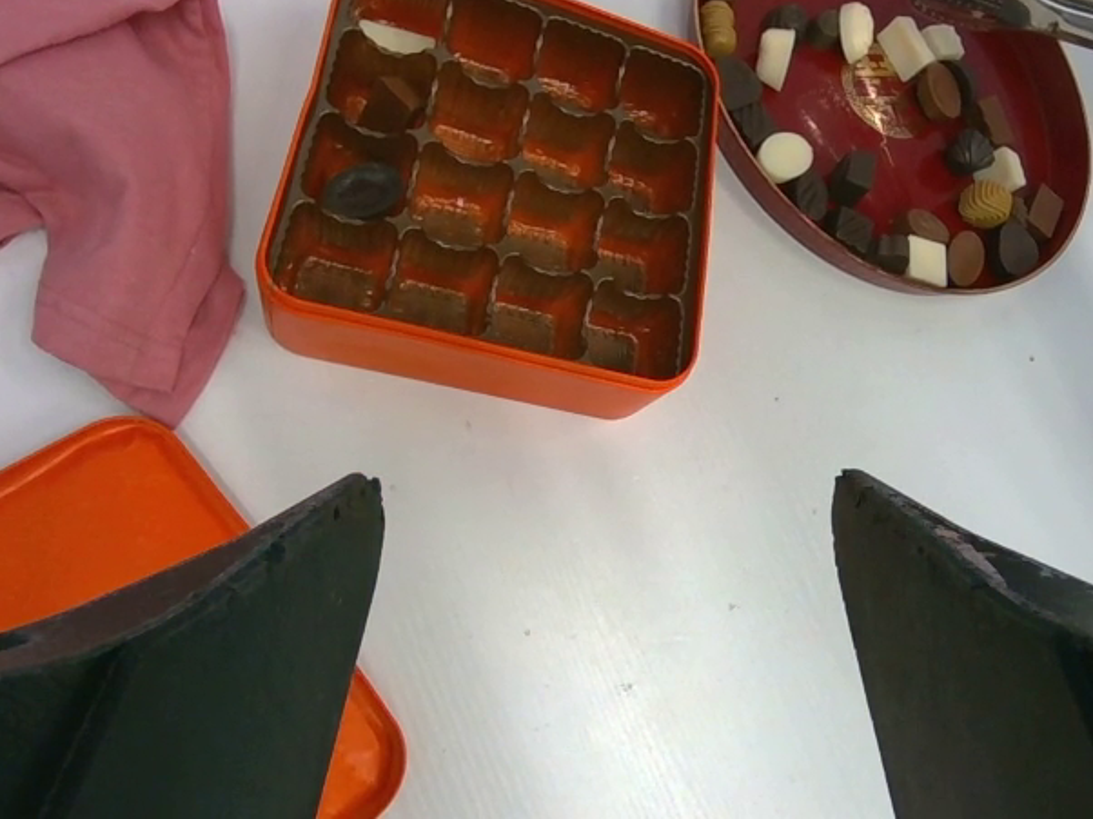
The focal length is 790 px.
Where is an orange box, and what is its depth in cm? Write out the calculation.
Position in the image: (514, 291)
Endpoints: (295, 136), (709, 223)
Span in pixels = √((709 - 295)² + (223 - 136)²) = 423 px
Physical span ≈ 18.3 cm
Depth = focal length × physical span / span in pixels = 790 × 18.3 / 423 = 34.2 cm
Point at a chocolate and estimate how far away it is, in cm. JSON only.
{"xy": [850, 178], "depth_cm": 44.4}
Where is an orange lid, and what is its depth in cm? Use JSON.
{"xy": [108, 509], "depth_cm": 29.8}
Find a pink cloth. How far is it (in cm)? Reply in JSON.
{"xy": [33, 60], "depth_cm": 28.5}
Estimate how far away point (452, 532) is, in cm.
34.5
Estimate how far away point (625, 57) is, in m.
0.385
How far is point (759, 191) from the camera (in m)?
0.439
